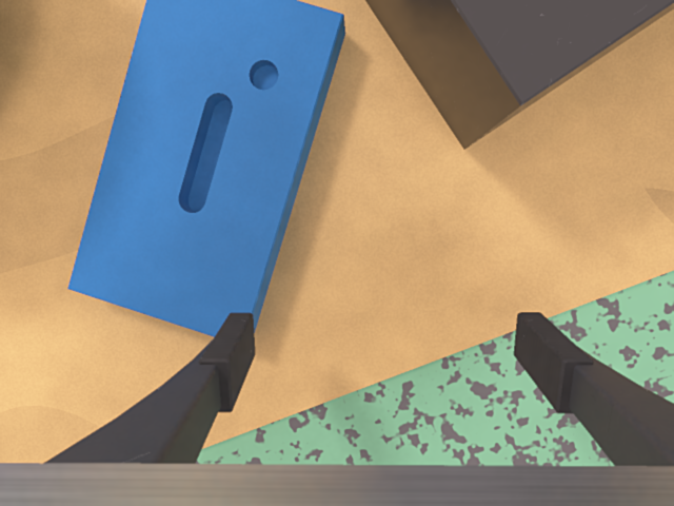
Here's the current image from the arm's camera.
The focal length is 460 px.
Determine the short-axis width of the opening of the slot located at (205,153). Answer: 0.9 centimeters
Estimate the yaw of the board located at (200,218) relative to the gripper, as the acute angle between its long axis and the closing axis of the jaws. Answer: 72 degrees
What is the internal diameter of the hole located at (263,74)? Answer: 0.9 centimeters
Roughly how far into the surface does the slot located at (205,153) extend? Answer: 0.8 centimeters
